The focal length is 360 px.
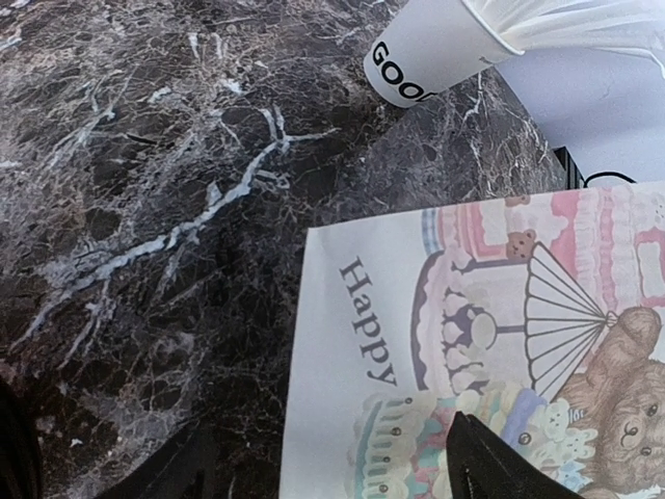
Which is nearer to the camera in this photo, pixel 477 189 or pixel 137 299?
pixel 137 299

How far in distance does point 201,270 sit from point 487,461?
145 millimetres

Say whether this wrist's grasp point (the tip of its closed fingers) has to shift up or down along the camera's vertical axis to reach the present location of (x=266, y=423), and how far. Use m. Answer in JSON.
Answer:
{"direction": "down", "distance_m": 0.033}

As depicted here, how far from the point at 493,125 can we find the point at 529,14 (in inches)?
9.15

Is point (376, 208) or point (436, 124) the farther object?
point (436, 124)

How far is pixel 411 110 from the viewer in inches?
11.30

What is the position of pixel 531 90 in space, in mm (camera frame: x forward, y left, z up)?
(496, -354, 273)

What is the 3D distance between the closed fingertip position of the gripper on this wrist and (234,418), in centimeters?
8.4

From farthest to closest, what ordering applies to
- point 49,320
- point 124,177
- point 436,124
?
point 436,124 > point 124,177 > point 49,320

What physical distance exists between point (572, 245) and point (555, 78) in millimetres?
540

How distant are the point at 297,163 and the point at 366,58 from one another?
0.127 m

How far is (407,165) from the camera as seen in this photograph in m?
0.265

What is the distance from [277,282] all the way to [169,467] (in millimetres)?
125

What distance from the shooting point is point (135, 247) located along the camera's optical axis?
0.152m

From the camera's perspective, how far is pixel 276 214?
195 millimetres

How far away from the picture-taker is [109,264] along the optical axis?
144mm

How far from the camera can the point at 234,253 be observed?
17.8 cm

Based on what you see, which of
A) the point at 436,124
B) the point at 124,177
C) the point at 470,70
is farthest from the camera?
the point at 436,124

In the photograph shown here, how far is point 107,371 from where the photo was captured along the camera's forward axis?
13.2 cm

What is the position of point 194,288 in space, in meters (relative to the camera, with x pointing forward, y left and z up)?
(0.163, 0.062, -0.018)

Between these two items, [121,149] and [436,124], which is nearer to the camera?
[121,149]

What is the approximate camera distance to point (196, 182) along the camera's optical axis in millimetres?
175

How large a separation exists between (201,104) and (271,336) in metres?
0.135

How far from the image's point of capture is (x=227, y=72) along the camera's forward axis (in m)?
0.199

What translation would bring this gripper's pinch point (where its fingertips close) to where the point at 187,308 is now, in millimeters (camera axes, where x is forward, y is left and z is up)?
(66, 67, 27)

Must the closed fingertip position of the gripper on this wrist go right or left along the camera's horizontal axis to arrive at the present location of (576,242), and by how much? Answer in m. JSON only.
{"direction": "right", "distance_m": 0.084}

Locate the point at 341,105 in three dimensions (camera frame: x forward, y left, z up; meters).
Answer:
(0.243, -0.013, 0.105)
